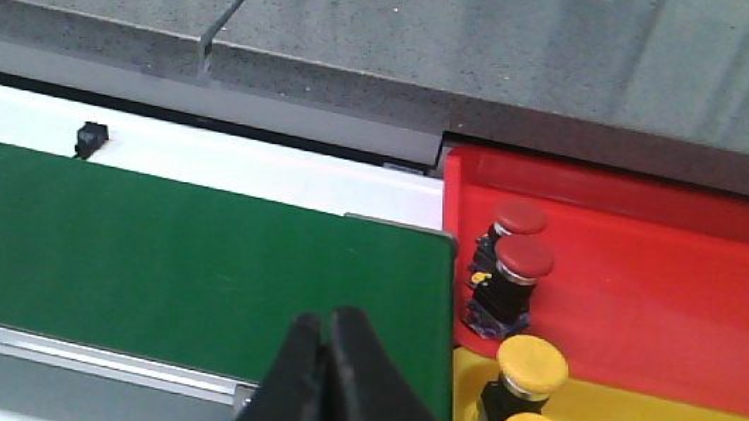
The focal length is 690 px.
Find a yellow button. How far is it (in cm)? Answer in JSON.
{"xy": [533, 365], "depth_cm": 37.4}
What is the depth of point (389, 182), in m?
0.637
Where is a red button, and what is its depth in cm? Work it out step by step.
Location: (523, 255)
Edges: (498, 257), (553, 257)
Span in the image = 553 − 498 = 55 px
Real span ≈ 3.5 cm
Distance from the camera = focal length × real span / span in the image = 690 × 3.5 / 55 = 43.9 cm
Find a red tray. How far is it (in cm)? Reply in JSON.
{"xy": [659, 304], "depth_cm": 53.8}
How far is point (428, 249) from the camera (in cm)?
45.4
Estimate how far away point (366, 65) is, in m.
0.608
